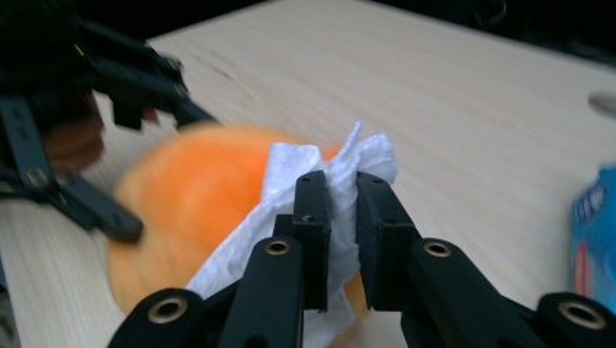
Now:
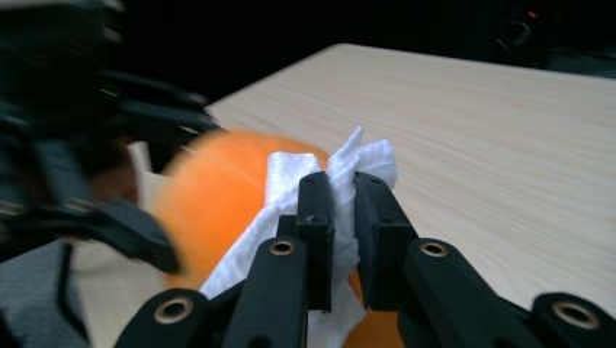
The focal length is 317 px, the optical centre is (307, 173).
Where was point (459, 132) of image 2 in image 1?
[420, 91]
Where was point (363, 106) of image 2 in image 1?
[330, 55]
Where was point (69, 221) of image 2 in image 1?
moved
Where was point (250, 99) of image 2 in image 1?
[212, 34]
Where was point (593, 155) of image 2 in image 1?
[536, 126]
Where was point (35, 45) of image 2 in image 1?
out of view
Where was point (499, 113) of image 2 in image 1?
[460, 77]
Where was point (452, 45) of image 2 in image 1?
[432, 13]
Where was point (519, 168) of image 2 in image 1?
[469, 131]
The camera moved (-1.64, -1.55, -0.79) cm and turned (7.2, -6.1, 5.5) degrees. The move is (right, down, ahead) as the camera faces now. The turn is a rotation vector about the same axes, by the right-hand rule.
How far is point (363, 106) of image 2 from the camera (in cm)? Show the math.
Same point in image 1: (330, 55)
Lens distortion: small
With the camera's turn undone = (330, 55) rotated by (-7.2, 6.1, -5.5) degrees = (353, 94)
Parallax in y = 94 - 106 = -12 px
Pixels from centre = 94 - 173 = -79 px
Depth = (focal length × move down - pixels from centre × move ahead) / parallax = (317 × (-1.55) - (-79) × (-0.79)) / (-12) = (-491.35 - 62.41) / (-12) = -553.76 / (-12) = 46.1 cm
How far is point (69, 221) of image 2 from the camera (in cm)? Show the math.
Same point in image 1: it moved, so can't triangulate
Depth by eye ≈ 12.1 cm
